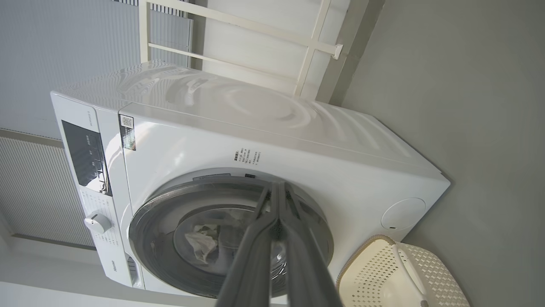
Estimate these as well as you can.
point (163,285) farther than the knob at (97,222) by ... 135 millimetres
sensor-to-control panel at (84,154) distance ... 379 millimetres
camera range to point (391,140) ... 541 millimetres
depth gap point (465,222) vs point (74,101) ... 74 millimetres
